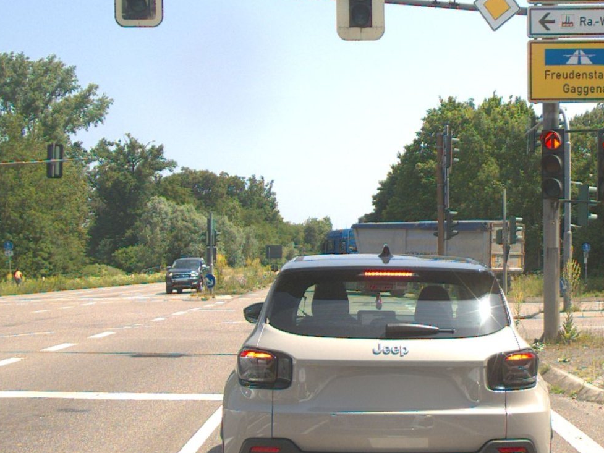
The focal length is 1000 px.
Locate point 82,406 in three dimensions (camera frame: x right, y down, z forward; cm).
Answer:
(-227, 178, 1057)

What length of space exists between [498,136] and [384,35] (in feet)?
178

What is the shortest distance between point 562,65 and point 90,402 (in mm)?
9806

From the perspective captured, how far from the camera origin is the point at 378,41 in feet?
55.1

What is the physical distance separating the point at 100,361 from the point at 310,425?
35.3 feet

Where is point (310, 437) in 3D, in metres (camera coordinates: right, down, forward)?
(0.04, 0.98, 4.88)

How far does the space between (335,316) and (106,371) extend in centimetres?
952

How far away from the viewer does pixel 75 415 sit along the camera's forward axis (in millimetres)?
9833

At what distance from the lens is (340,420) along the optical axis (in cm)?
484

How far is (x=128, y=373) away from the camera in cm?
1353

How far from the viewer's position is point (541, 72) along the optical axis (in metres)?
16.6

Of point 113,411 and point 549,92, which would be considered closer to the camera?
point 113,411

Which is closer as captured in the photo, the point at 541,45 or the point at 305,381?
the point at 305,381

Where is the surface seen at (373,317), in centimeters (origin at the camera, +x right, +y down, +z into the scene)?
(52, 64, 731)

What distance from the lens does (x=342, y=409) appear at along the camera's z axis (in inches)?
193

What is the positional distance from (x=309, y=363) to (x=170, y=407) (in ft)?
19.5

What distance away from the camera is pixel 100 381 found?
12.7 m

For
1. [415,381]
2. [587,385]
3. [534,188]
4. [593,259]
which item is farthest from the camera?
[534,188]

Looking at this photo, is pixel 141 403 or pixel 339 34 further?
pixel 339 34

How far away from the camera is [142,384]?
1247 cm

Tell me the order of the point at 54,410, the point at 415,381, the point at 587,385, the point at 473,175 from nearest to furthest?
the point at 415,381, the point at 54,410, the point at 587,385, the point at 473,175

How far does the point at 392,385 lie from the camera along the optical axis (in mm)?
4902

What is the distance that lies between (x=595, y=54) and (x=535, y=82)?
1098 millimetres
